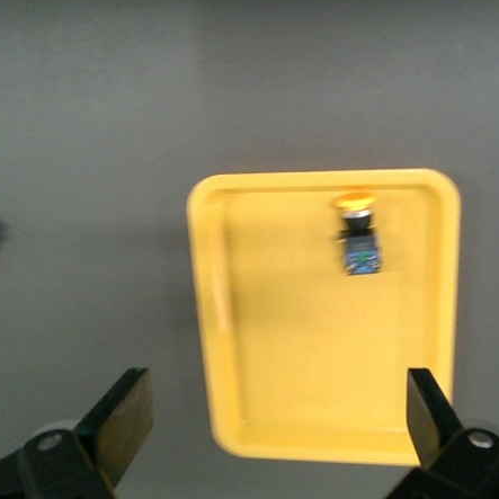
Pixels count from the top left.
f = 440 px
1. need width of the tray
a. 272 millimeters
b. 154 millimeters
a
